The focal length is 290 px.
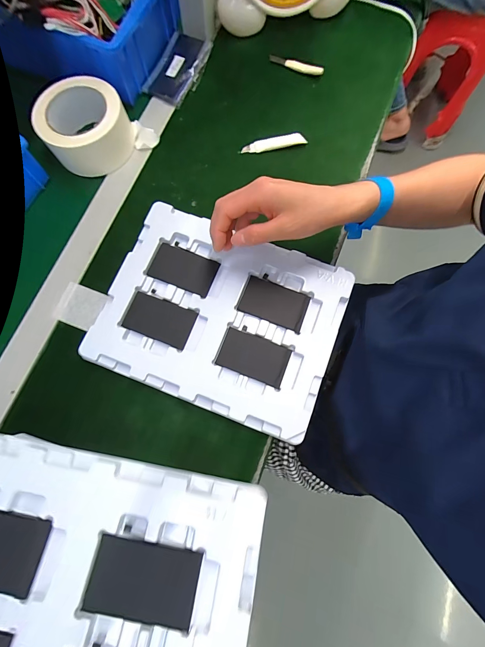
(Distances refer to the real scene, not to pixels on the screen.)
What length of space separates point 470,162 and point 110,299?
45.5 centimetres

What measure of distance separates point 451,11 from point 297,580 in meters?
1.522

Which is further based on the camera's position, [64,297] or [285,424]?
[64,297]

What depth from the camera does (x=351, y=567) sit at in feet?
1.383

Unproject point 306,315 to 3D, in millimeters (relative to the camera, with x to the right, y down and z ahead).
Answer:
(78, -10, 355)

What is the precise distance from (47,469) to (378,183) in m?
0.411

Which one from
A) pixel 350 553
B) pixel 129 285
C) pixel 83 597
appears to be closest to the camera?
pixel 83 597

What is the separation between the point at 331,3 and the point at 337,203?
43.0 centimetres

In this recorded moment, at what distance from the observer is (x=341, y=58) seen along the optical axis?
45.6 cm

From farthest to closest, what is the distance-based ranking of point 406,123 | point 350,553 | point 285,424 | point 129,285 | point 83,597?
1. point 406,123
2. point 350,553
3. point 129,285
4. point 285,424
5. point 83,597

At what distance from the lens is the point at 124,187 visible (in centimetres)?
39.7

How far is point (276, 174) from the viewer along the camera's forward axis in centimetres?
41.9

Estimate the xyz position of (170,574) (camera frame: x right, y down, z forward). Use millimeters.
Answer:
(-55, 193, 222)

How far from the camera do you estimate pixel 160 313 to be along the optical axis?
1.162 ft

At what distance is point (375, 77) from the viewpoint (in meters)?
0.459

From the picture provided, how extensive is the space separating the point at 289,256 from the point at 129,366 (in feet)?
0.776

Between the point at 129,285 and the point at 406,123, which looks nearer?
the point at 129,285

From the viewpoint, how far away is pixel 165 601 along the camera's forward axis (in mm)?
217

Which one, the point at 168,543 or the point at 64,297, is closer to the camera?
the point at 168,543

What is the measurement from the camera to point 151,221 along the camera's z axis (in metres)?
0.374

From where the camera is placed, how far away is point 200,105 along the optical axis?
16.85 inches

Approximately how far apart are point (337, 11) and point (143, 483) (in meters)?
0.734

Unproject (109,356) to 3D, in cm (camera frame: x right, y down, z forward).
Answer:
(-15.6, 3.9, 33.7)
